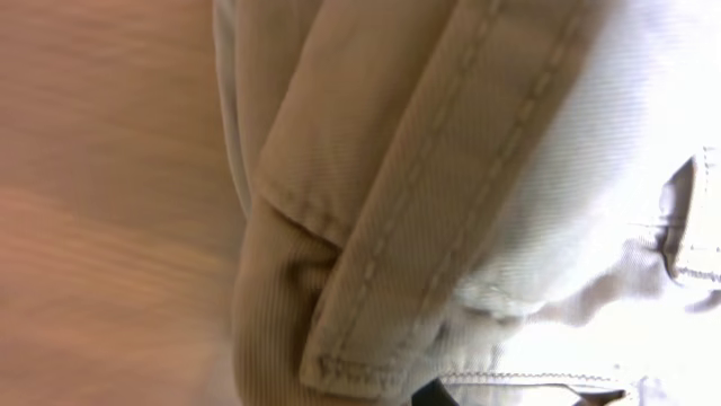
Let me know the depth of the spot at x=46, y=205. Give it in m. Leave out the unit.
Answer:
0.164
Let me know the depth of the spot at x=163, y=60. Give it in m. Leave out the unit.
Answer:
0.140
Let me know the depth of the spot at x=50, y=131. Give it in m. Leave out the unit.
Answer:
0.153
